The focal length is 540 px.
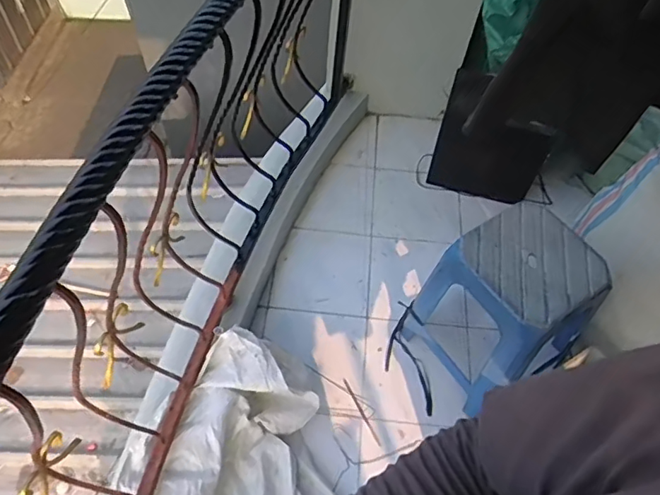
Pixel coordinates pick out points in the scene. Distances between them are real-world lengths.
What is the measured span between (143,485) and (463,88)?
51.03 inches

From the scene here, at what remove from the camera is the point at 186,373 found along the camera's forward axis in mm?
1248

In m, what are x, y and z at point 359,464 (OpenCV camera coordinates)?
(0.075, 0.557, 1.391)

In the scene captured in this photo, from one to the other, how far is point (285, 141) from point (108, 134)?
100.1cm

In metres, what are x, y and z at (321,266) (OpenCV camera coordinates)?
(-0.026, 0.059, 1.696)

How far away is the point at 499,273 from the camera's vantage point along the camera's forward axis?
1.190 m

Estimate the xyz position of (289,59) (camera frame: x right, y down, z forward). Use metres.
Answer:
(-0.124, -0.572, 1.646)

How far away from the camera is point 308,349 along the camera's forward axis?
156.1cm

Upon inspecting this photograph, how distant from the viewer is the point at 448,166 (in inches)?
74.12

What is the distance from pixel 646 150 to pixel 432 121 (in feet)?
2.393

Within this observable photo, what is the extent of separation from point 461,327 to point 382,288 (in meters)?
0.264

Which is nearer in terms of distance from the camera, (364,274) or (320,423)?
(320,423)

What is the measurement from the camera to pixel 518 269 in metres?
1.198

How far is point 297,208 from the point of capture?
1.755m

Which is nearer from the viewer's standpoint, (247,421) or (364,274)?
(247,421)

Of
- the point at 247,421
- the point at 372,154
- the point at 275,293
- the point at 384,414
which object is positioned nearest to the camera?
the point at 247,421

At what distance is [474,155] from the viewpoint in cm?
177.3

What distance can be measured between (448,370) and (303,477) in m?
0.483

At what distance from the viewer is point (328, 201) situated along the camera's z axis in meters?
1.812

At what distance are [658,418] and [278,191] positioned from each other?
58.93 inches

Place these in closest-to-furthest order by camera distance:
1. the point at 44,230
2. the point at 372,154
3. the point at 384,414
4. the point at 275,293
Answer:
the point at 44,230 → the point at 384,414 → the point at 275,293 → the point at 372,154

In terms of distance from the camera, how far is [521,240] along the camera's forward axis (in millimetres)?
1230

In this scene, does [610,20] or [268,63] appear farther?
[268,63]
